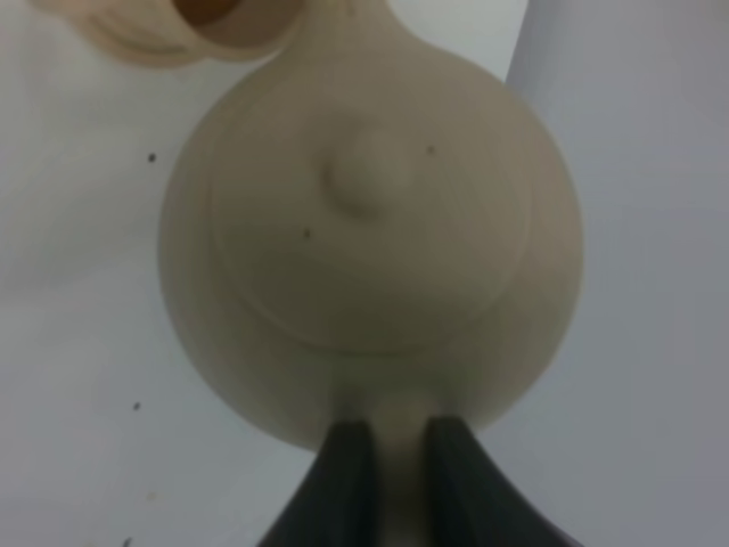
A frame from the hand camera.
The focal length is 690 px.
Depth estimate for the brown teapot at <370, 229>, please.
I'd estimate 0.146 meters.
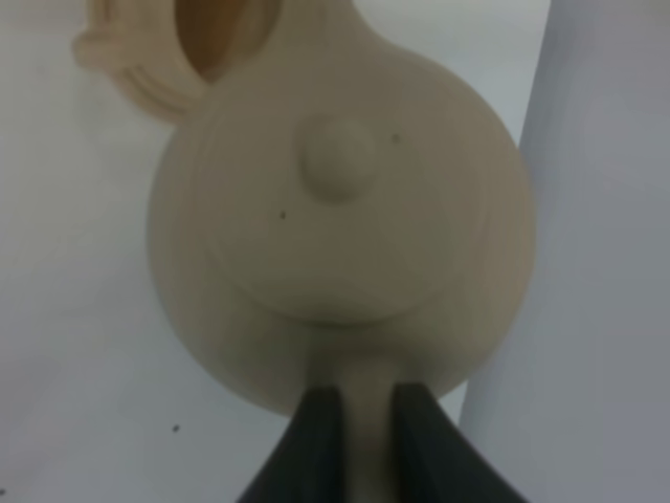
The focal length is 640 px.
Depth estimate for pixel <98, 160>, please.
I'd estimate 0.221 meters.
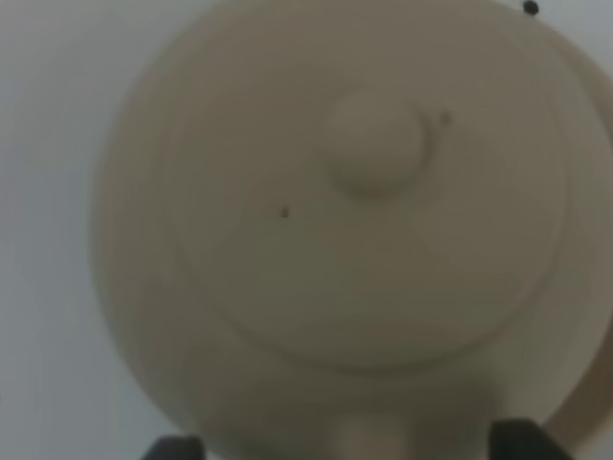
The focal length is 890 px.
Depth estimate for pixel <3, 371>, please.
I'd estimate 0.193 meters.
